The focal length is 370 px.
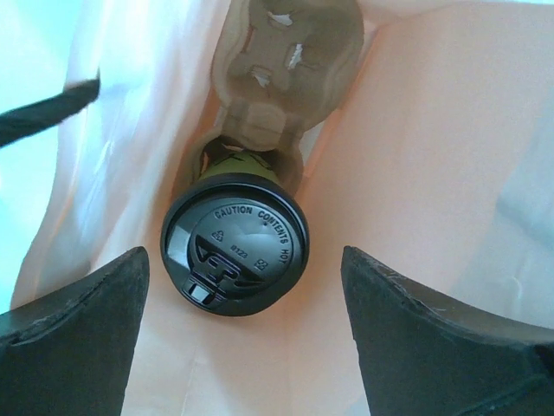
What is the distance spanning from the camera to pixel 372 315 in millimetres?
115

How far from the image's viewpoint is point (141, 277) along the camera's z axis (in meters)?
0.135

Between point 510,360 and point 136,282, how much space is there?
0.363ft

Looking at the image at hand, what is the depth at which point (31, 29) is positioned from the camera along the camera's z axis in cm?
33.9

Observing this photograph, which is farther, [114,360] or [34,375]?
[114,360]

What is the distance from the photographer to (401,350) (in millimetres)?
95

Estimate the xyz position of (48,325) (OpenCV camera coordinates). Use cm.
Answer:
(-4.7, 2.4, 7.2)

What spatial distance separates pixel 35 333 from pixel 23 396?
0.011 m

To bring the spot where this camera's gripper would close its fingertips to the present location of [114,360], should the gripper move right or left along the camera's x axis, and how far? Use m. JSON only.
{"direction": "left", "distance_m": 0.035}

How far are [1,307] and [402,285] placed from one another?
1.507 ft

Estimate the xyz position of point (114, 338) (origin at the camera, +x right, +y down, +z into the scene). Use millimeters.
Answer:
(-48, 39, 107)

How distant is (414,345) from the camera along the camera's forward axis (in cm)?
8.7

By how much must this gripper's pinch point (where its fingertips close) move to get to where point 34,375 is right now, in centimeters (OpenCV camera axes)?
(-3.3, 1.3, -8.3)

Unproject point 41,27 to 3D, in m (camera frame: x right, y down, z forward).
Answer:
(-0.225, -0.173, 0.338)

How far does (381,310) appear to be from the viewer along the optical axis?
107mm

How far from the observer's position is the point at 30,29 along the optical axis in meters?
0.339

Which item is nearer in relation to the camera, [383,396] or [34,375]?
[34,375]

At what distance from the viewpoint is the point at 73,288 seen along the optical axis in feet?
0.316

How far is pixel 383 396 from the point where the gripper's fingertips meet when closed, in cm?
6.9

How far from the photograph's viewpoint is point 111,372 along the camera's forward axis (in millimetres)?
104

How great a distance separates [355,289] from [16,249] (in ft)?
1.301

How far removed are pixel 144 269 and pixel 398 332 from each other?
0.305 ft

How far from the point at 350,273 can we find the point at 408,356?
0.050m
